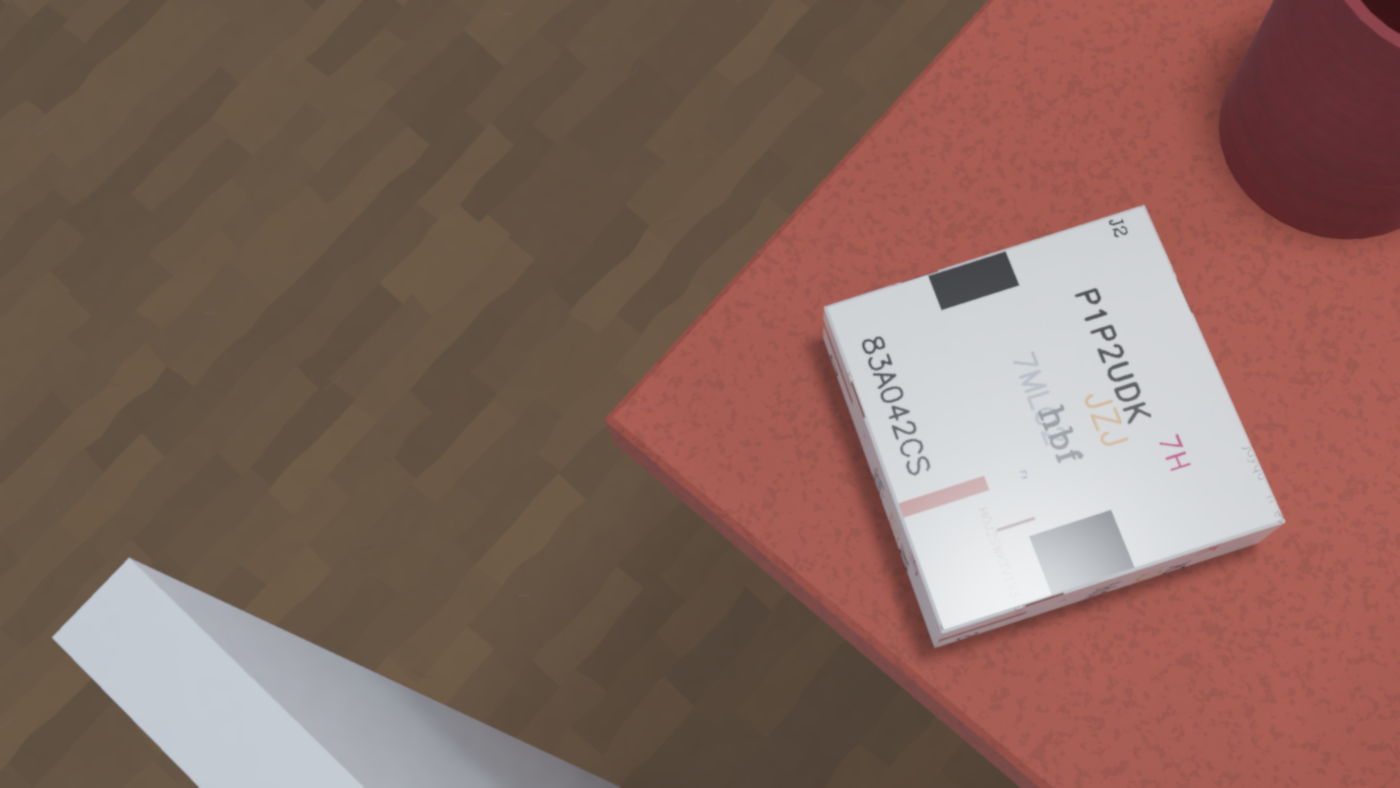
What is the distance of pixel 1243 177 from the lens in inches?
17.31

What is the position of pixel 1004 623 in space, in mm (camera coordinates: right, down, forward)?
(81, 61, 407)

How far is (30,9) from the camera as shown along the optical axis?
1275mm

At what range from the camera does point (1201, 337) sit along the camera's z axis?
40.4 centimetres

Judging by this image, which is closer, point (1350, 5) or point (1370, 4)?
point (1350, 5)

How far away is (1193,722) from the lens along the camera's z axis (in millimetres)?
401

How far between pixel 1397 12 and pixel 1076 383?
148 mm

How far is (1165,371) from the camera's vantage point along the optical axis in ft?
1.319

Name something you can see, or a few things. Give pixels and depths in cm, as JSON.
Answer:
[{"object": "box", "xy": [1046, 426], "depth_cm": 40.0}]

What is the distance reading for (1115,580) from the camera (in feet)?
1.292

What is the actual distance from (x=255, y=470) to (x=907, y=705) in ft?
1.654

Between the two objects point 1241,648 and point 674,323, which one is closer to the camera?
point 1241,648

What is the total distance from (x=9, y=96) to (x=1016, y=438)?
1098 mm

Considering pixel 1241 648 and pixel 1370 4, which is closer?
pixel 1241 648

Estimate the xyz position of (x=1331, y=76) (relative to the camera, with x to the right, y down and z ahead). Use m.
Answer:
(0.154, -0.077, 0.374)

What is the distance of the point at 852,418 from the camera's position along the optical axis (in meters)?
0.431

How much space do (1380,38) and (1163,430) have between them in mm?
108

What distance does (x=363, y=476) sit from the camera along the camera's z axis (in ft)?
3.717
